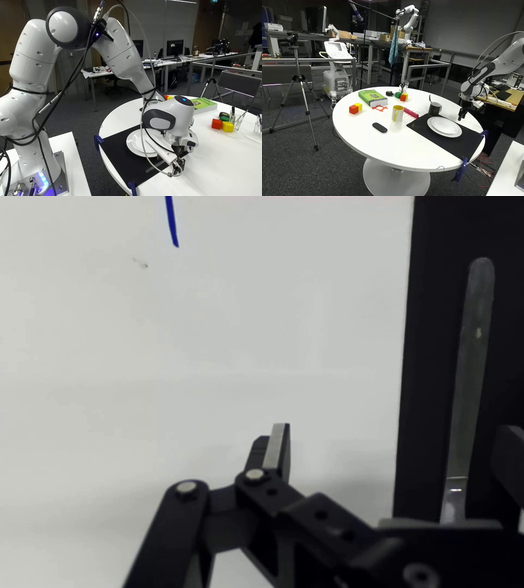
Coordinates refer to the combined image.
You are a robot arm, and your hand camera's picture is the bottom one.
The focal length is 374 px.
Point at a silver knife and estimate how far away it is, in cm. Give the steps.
Location: (470, 375)
Edge pixels: (453, 389), (480, 393)
Size in the image = √((480 - 453)² + (393 - 389)²) = 27 px
Actual size ≈ 1.4 cm
Depth = focal length · actual size / size in the image = 374 · 1.4 / 27 = 19.4 cm
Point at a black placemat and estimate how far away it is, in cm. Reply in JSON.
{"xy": [428, 305], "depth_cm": 17.7}
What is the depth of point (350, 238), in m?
0.165
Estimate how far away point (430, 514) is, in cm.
21.1
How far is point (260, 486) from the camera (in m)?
0.110
